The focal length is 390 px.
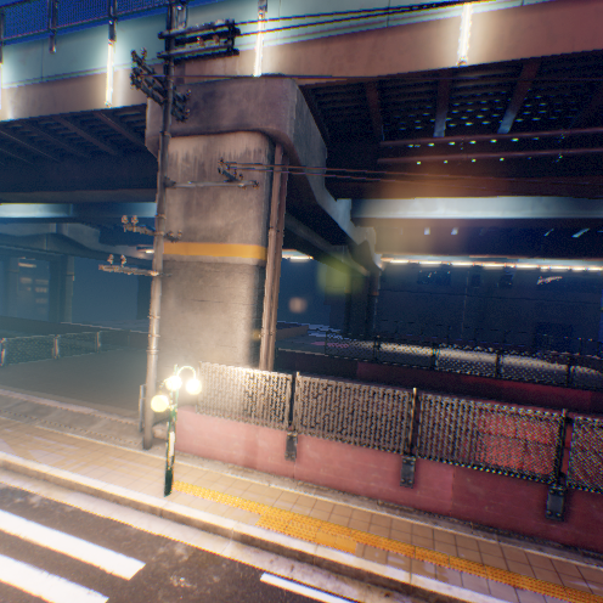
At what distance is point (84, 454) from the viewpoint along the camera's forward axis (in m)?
8.19

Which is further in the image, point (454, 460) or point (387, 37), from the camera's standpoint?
point (387, 37)

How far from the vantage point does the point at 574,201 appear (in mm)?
16558

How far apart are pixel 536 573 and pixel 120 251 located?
137ft

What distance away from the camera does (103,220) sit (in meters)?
24.1

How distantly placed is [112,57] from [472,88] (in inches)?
416

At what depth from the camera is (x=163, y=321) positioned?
35.2ft

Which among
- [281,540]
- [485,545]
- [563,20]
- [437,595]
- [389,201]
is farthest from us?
[389,201]

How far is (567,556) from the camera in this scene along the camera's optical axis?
6399mm

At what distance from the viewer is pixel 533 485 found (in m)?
6.85

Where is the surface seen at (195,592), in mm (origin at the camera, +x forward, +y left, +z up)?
(4923, 1435, -3917)

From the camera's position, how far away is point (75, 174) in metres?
16.9

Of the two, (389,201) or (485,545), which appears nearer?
(485,545)

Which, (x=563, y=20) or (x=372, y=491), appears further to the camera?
(x=563, y=20)

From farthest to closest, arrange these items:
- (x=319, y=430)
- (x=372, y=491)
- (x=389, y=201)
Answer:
(x=389, y=201) → (x=319, y=430) → (x=372, y=491)

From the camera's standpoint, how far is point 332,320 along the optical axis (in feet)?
185

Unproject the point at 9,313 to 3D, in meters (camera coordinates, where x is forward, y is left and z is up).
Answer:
(62.43, 49.69, -2.03)

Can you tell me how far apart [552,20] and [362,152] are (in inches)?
222

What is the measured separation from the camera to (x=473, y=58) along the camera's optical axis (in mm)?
9345

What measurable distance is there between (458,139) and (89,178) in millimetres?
14636

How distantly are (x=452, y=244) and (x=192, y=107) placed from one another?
2235 cm

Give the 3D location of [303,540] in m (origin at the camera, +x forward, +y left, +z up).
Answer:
(6.01, -0.02, -3.81)

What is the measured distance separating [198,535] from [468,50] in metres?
11.4
